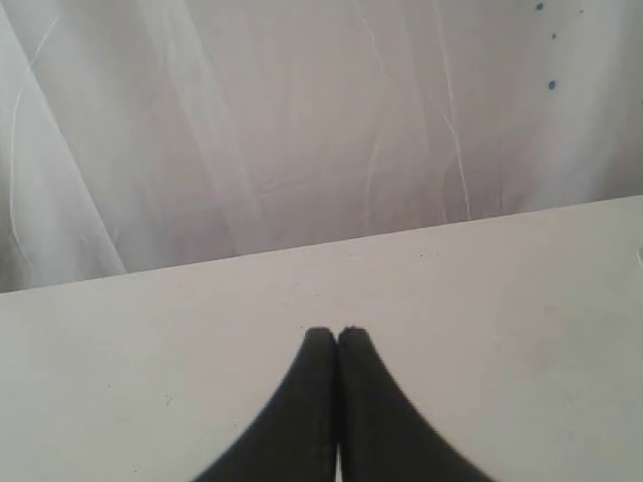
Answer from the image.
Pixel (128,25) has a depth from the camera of 739 mm.
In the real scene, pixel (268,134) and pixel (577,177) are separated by 448 mm, point to point.
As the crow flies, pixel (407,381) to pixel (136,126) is 545 mm.
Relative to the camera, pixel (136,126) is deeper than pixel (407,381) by 313 mm.
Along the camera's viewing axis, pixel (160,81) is 771 mm out.
